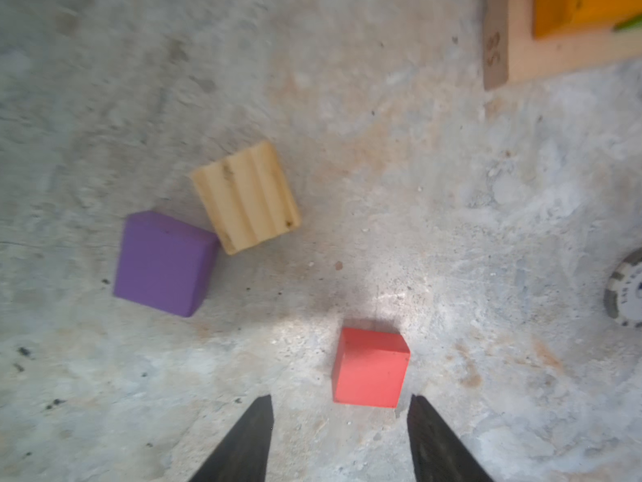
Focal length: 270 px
**Question:** Is the red cube at [372, 355] found to the left or right of the striped natural cube at [242, 188] in this wrist-cam image? Answer in JSON.
**Answer:** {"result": "right"}

**Question:** Pretend the robot grabs the purple cube at [169, 250] and brings it to the red cube at [372, 355]. Does the gripper carry it left or right in the frame? Answer in JSON.
**Answer:** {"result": "right"}

**Question:** To get to the red cube at [372, 355], does the striped natural cube at [242, 188] need to travel up or down in the frame? Answer in JSON.
**Answer:** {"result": "down"}

**Question:** Does the width of the striped natural cube at [242, 188] fall short of 2 centimetres? Answer in JSON.
**Answer:** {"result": false}

**Question:** On the screen, to get to the purple cube at [169, 250], which vertical direction does the red cube at [372, 355] need to take? Answer in JSON.
**Answer:** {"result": "up"}

